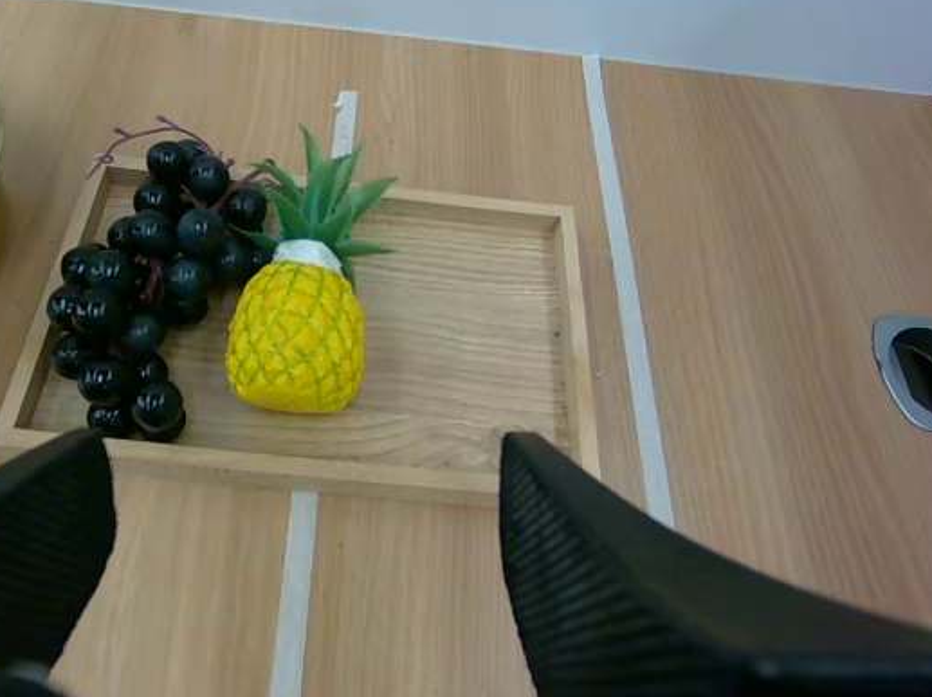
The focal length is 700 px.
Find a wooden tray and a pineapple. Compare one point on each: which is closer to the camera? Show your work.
Wooden tray: at (478, 339), depth ≈ 35.3 cm
Pineapple: at (294, 357), depth ≈ 27.9 cm
Comparison: 27.9 < 35.3
Closer: pineapple
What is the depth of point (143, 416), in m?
0.281
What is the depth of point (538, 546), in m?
0.094
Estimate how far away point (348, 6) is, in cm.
45.9
